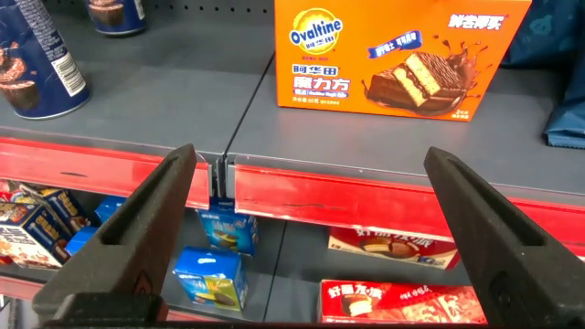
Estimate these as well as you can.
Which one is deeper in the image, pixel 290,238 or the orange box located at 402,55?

My answer is pixel 290,238.

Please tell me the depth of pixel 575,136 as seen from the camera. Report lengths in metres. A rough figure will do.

About 0.25 metres.

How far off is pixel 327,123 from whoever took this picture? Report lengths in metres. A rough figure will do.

About 0.28 metres from the camera.

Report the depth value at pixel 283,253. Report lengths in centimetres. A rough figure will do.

Around 65 centimetres.

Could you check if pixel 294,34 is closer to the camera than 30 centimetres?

Yes

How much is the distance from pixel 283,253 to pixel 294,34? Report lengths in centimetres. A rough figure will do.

Roughly 51 centimetres in a straight line.

